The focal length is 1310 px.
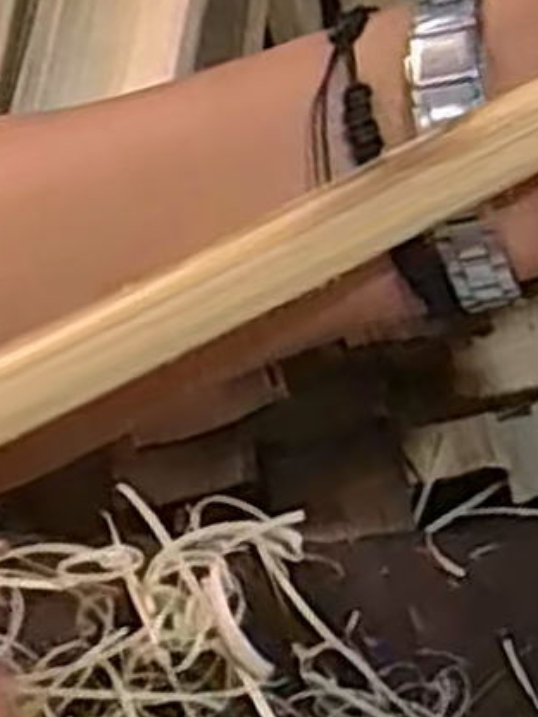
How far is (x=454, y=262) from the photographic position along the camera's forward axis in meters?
0.253

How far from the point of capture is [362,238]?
0.220m

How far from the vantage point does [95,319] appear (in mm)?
221

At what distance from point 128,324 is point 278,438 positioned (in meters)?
0.376

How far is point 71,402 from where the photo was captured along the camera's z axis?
0.226 meters

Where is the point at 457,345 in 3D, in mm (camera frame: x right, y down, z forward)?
(85, -6, 586)

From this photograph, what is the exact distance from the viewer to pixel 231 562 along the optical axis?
1.455 ft

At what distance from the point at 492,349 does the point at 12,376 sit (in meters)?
0.394

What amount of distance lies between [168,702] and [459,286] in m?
0.191

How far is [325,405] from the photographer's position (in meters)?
0.592

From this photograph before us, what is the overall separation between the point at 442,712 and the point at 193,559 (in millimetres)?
95

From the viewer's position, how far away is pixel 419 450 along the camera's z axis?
635 mm

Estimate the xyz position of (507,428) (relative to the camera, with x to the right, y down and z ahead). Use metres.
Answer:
(0.121, 0.036, 0.660)

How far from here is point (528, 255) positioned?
25.2 cm

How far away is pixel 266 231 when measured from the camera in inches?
8.66

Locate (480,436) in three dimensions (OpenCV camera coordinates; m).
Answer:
(0.105, 0.039, 0.647)
